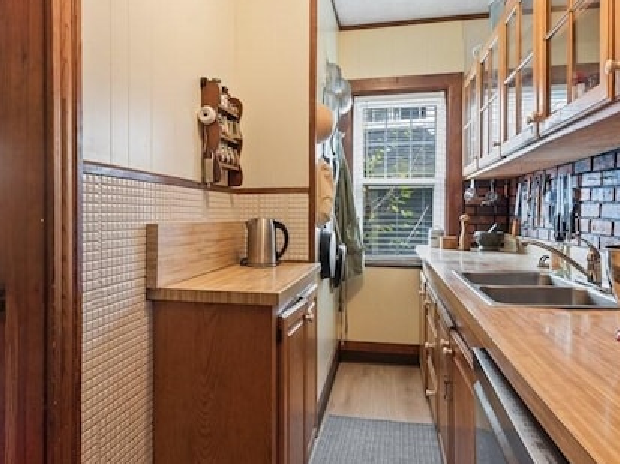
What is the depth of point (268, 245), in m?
2.514
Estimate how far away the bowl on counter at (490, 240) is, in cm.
350.0
